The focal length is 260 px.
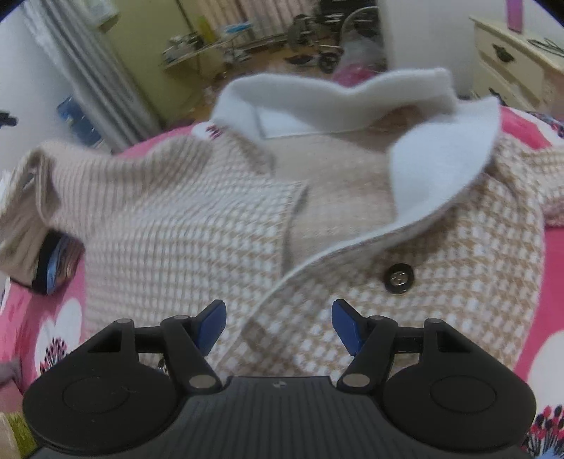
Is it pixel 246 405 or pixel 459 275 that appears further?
pixel 459 275

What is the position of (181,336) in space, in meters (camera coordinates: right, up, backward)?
(-0.033, -0.030, -0.078)

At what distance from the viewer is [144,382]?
0.052 metres

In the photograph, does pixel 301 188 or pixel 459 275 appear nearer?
pixel 459 275

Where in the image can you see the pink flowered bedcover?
(528, 335)

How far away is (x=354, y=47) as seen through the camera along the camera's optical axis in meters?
1.118

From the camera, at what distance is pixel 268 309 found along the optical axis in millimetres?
210

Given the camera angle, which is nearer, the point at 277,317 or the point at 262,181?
the point at 277,317

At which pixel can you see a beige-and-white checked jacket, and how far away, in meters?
[353,226], 0.237 meters

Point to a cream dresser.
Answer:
[511,71]

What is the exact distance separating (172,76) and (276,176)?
185.7cm

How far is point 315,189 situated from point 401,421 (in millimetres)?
252

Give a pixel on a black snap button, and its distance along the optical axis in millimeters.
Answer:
(399, 279), 211 millimeters

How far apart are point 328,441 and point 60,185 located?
43.3 centimetres

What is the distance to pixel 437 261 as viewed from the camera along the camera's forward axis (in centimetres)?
19.5

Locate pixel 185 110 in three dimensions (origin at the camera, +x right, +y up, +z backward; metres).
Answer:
(-0.753, 1.007, -1.725)

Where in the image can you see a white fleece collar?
[353, 98]

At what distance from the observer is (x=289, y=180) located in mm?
291

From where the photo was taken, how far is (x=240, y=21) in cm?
202.3

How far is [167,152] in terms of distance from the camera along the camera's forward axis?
312 millimetres

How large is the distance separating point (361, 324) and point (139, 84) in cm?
190.3

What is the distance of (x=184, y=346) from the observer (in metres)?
0.072
